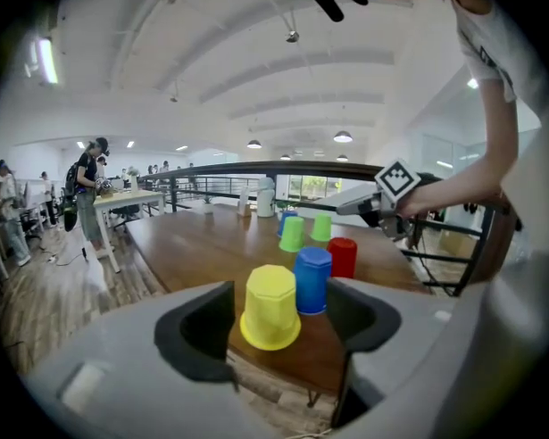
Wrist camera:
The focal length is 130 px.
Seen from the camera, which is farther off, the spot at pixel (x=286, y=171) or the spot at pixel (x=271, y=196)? spot at pixel (x=286, y=171)
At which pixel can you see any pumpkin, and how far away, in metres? can't see any pumpkin
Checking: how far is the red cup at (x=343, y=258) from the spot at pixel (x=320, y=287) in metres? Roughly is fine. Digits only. 0.07
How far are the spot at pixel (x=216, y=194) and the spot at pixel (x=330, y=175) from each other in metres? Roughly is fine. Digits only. 0.87
